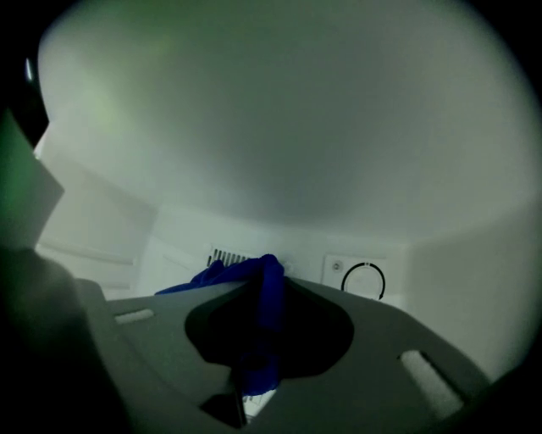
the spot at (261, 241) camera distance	12.7 cm
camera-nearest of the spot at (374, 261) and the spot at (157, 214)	the spot at (374, 261)
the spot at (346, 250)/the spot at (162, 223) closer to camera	the spot at (346, 250)
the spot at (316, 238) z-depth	11.6 cm
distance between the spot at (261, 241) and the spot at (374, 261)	11.2 cm
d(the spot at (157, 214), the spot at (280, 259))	20.4 cm
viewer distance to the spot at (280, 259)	11.8 cm
